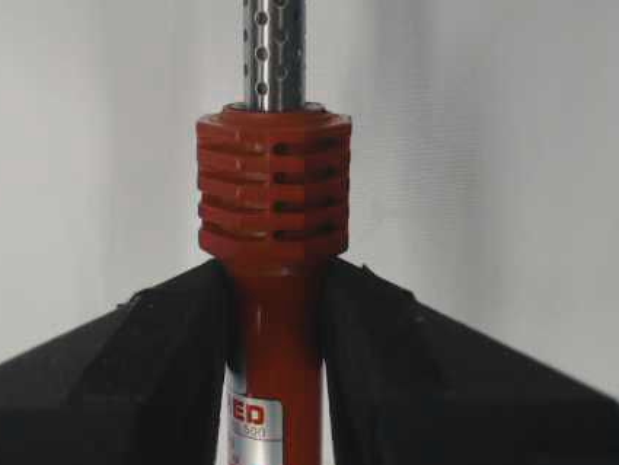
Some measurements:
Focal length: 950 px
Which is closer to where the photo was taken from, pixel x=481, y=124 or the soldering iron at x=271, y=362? I'd say the soldering iron at x=271, y=362.
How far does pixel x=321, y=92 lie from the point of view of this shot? Maybe 0.201 metres.
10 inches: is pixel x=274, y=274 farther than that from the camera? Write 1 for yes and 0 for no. 0
